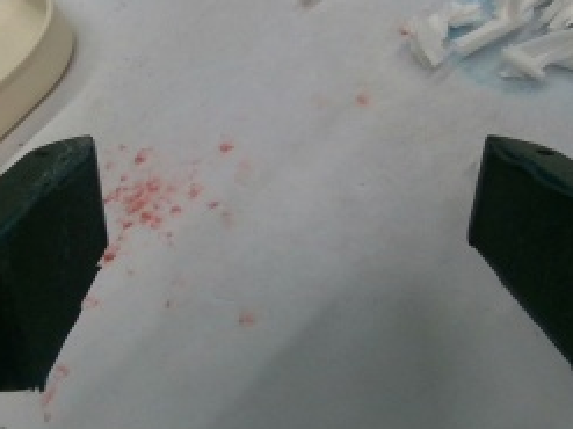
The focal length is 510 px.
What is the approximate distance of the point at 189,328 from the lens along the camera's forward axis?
0.453 ft

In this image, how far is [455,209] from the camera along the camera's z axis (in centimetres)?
13.2

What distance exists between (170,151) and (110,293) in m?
0.051

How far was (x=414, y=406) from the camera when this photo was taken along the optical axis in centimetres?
11.4

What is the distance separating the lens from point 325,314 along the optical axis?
5.08 inches

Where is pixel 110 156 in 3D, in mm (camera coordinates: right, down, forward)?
(-64, -21, 178)

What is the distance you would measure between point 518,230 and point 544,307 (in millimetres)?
13

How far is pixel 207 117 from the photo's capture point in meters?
0.173

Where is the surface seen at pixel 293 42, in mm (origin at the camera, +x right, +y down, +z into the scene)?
(2, -61, 178)

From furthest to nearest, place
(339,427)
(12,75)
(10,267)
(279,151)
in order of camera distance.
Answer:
(12,75), (279,151), (339,427), (10,267)

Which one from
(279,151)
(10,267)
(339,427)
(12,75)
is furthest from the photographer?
(12,75)

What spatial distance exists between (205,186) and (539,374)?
0.103 metres

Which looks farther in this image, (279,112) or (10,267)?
(279,112)

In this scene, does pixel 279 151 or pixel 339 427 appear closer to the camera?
pixel 339 427

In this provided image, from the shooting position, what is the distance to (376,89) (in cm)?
15.7

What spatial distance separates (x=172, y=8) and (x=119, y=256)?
0.114 m

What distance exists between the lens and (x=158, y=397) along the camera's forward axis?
0.431ft

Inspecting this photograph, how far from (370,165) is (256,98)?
49mm

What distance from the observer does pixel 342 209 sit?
0.463 ft

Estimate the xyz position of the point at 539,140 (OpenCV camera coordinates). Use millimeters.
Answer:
(66, -19, 134)

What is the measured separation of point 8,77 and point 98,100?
0.035 m

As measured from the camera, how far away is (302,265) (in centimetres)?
13.7

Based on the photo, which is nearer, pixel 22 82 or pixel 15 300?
pixel 15 300
